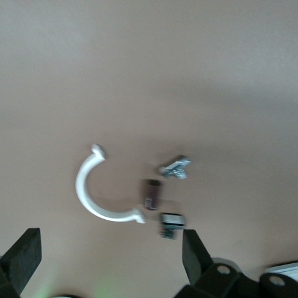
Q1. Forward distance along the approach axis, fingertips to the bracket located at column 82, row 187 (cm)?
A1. 34.3

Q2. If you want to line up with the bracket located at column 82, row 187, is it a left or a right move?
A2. left

